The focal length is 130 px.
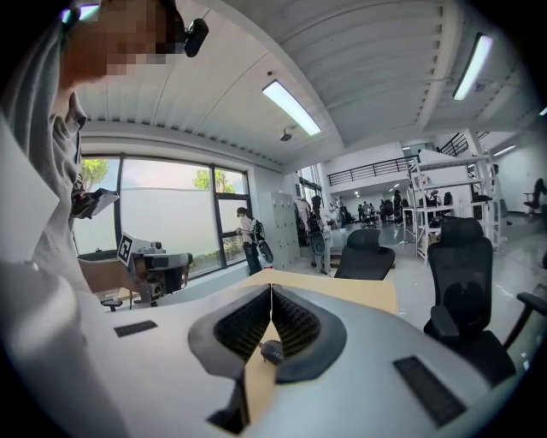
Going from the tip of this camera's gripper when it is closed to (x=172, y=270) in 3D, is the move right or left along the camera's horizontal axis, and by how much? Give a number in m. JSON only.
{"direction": "left", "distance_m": 0.215}

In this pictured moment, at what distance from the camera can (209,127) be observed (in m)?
1.732

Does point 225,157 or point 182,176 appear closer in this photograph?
point 182,176

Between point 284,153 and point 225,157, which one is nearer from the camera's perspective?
point 225,157

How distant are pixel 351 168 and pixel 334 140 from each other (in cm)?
274.4

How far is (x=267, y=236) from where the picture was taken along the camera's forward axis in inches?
113.53

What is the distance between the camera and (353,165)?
4599 millimetres

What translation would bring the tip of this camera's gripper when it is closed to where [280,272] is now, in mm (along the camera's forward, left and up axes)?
(946, -77, -372)

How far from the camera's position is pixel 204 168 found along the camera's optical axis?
7.815ft

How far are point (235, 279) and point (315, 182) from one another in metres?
4.555

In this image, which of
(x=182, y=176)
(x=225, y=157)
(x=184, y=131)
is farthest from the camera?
(x=225, y=157)

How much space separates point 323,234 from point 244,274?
1.779 m

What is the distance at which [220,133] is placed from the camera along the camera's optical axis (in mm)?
1952

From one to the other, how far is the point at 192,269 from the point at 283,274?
1930mm

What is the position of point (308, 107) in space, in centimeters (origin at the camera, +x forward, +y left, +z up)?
(158.7, -55.7, 179.9)

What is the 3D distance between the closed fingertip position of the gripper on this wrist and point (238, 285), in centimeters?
93.5

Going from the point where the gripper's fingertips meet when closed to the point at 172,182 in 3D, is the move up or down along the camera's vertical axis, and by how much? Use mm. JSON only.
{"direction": "up", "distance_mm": 758}

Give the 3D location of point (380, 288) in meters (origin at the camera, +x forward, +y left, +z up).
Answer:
(0.527, -0.581, -0.356)

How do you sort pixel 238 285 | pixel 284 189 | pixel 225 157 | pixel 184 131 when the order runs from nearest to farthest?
pixel 238 285, pixel 184 131, pixel 225 157, pixel 284 189

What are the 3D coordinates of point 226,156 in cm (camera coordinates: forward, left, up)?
(240.6, 95.4, 134.5)

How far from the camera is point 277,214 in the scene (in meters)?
2.820

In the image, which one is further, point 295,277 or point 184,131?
point 184,131

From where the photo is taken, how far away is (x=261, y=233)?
2494mm

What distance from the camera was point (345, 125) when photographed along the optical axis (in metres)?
2.011

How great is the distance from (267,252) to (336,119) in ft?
9.370

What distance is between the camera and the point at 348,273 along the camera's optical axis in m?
0.938

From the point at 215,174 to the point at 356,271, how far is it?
2.943 metres
